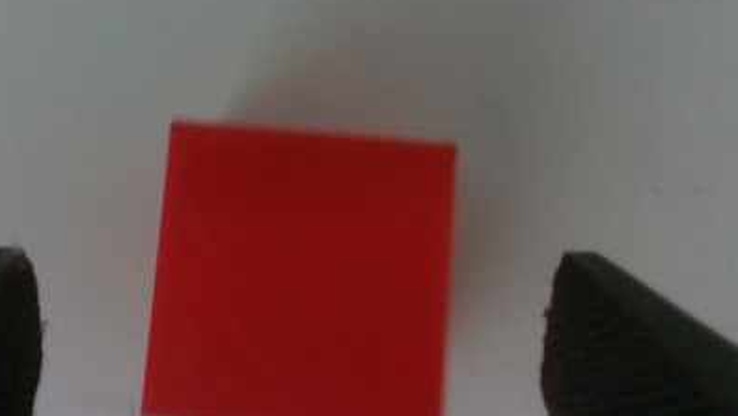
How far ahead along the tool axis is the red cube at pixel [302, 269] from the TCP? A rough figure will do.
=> 0.02 m
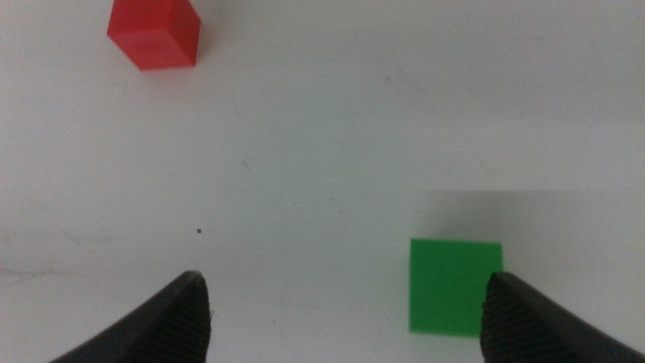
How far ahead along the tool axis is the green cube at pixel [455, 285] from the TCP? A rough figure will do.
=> 0.12 m
